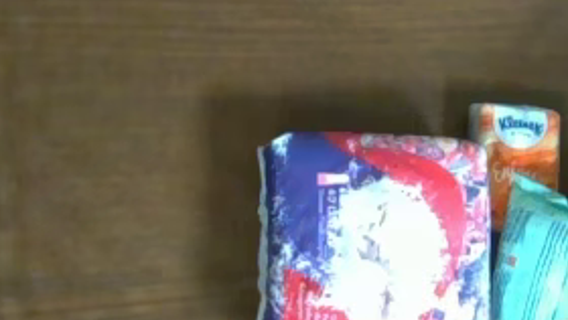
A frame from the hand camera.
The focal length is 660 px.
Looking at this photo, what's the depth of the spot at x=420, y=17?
About 42 centimetres

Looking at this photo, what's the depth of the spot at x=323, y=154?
About 35 centimetres

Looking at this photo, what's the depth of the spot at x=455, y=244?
About 35 centimetres

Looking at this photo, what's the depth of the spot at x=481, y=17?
About 43 centimetres

